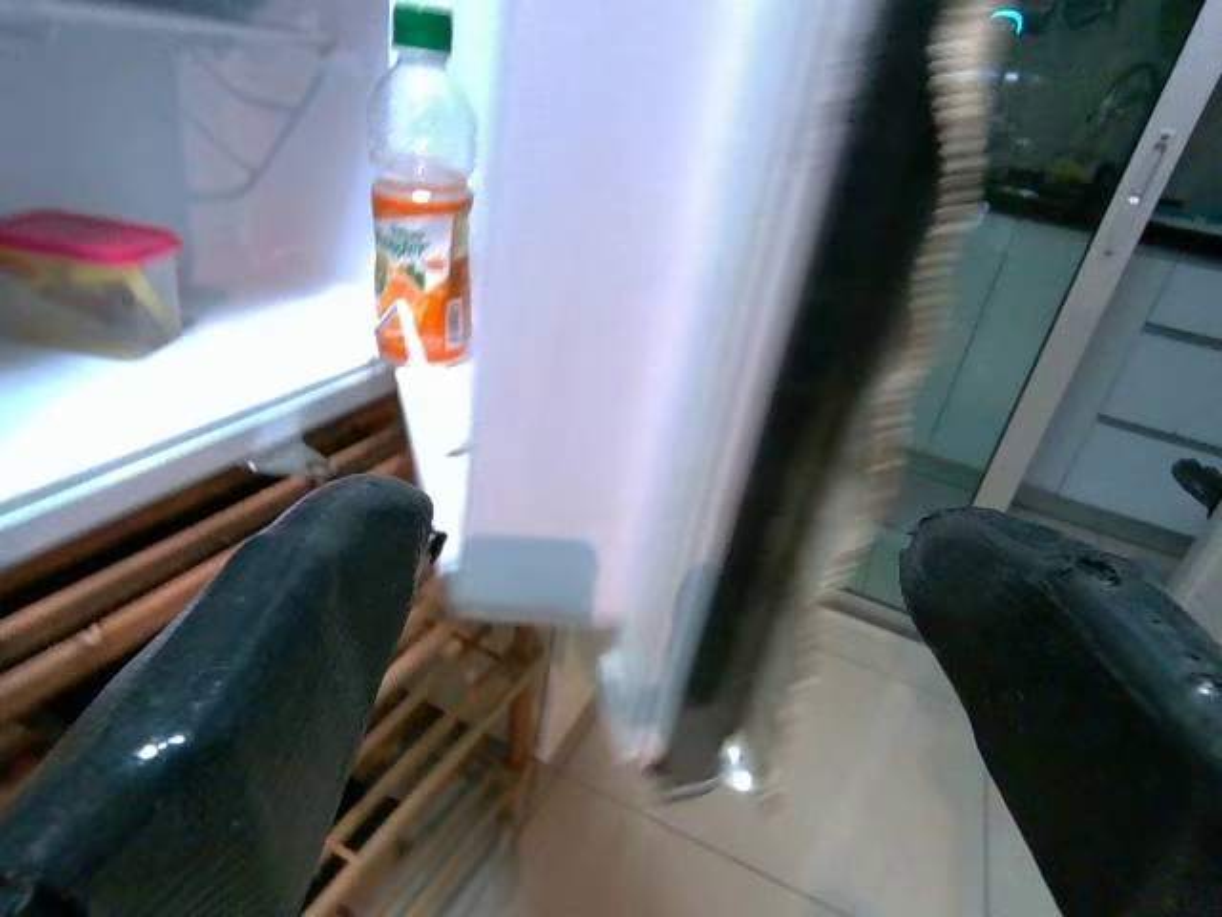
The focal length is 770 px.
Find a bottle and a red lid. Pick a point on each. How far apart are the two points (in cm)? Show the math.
Bottle: at (424, 190), depth ≈ 41.3 cm
Red lid: at (92, 237), depth ≈ 44.1 cm
Offset across the image ≈ 19.8 cm
Depth offset = 44.1 − 41.3 = 2.8 cm
Straight-line distance = √(offset across the image² + depth offset²) = √(19.8² + 2.8²) = 20.0 cm
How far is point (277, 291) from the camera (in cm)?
56.2
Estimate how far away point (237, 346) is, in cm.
48.0
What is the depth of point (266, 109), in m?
0.526
